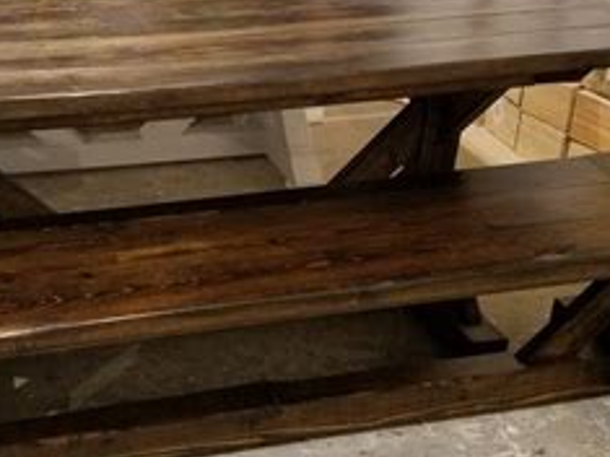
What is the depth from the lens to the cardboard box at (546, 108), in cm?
281.6
